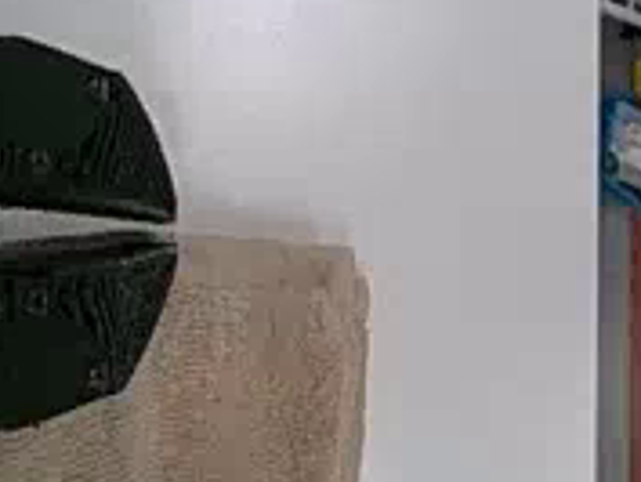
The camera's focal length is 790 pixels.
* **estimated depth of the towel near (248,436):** 24.7 centimeters.
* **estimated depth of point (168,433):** 23.5 centimeters.
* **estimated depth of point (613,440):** 194.4 centimeters.
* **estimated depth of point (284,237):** 27.4 centimeters.
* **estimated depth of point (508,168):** 34.7 centimeters.
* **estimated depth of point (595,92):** 38.9 centimeters.
